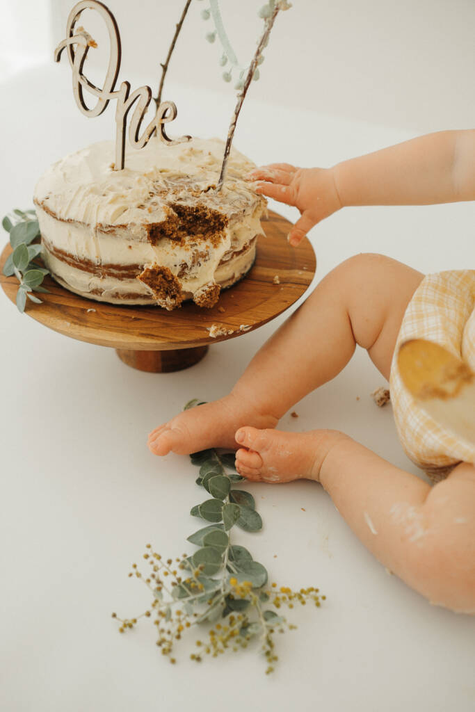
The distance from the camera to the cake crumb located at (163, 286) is 94.8 cm.
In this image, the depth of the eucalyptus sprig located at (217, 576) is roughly 87.1 cm.
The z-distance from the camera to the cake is 92.9 cm.
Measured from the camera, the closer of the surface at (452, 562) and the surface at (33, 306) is the surface at (452, 562).
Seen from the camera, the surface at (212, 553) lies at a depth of 86.7 cm.
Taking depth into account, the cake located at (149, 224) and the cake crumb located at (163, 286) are 5.5 cm apart.
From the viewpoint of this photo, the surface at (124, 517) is 92.0 cm away.
